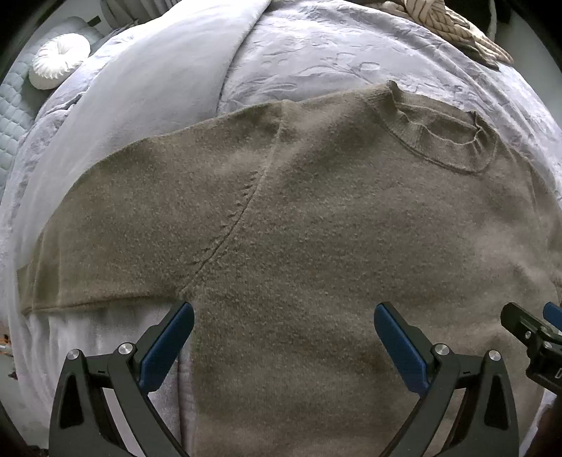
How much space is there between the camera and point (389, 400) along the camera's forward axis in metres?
0.10

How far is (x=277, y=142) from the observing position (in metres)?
0.16

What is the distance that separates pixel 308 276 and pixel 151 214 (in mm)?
123

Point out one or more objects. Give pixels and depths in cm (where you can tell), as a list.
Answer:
- sweater [334, 225]: 13.5 cm
- smooth lighter blanket [147, 84]: 19.2 cm
- round white pleated cushion [58, 65]

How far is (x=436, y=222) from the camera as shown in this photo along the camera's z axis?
4.91 inches

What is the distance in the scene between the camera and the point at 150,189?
0.490 ft

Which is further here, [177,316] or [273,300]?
[273,300]

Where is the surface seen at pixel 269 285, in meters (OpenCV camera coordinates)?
(-0.007, 0.028, 0.130)

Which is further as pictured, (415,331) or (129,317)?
(129,317)

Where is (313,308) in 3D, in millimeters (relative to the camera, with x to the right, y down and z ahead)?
(18, 41, 123)

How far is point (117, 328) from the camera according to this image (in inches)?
5.26

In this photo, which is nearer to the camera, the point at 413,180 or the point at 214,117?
the point at 413,180

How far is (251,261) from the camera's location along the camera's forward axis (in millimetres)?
135

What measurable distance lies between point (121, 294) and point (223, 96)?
209 mm

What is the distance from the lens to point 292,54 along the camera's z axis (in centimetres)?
19.5

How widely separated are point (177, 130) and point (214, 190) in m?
0.08

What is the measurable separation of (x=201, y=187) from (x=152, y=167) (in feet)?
0.19

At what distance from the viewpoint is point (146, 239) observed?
139 mm
